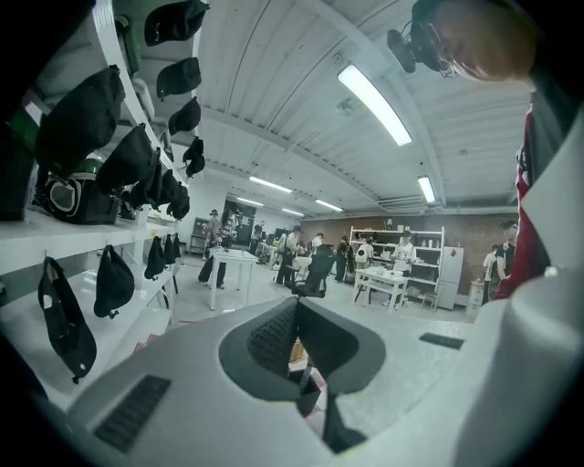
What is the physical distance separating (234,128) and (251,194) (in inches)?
107.63

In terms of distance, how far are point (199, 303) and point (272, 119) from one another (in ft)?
9.555

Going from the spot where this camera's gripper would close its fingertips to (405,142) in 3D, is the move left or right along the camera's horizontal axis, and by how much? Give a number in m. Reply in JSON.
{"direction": "right", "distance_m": 1.371}

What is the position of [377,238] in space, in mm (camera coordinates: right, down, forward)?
(2693, 231, 3999)

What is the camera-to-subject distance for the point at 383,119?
1.056 metres

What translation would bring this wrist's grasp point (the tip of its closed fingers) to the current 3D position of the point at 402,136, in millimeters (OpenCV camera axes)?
(1279, -1171, 1054)

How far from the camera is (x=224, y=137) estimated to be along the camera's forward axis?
224.4 centimetres

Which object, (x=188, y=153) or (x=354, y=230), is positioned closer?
(x=188, y=153)

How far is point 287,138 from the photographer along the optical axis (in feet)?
7.152

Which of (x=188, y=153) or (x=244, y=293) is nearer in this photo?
(x=188, y=153)

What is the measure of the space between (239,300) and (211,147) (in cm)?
326.2

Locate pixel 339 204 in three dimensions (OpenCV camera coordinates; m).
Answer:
(1.616, -0.920, 4.565)

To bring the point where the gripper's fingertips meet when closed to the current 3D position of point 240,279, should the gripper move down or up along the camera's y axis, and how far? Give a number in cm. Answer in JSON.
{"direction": "down", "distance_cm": 85.9}

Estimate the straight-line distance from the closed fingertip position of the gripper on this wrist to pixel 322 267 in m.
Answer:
1.724

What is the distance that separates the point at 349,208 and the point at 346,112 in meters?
3.704

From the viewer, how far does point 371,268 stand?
89.04 inches

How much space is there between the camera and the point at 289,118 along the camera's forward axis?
1709 millimetres

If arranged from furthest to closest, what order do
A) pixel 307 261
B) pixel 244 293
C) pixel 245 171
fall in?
pixel 245 171 → pixel 307 261 → pixel 244 293

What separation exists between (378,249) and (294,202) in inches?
124.65

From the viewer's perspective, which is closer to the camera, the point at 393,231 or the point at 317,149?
the point at 317,149

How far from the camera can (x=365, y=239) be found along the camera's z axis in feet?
14.147

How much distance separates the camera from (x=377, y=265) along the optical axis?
3.718 metres

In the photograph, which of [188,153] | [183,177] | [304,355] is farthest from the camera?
[183,177]

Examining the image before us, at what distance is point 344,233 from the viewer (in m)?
4.582

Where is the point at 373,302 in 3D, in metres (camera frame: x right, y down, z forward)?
(1.769, 1.566, 2.574)

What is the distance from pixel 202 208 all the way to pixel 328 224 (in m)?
4.283

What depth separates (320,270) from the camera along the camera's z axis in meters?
1.732
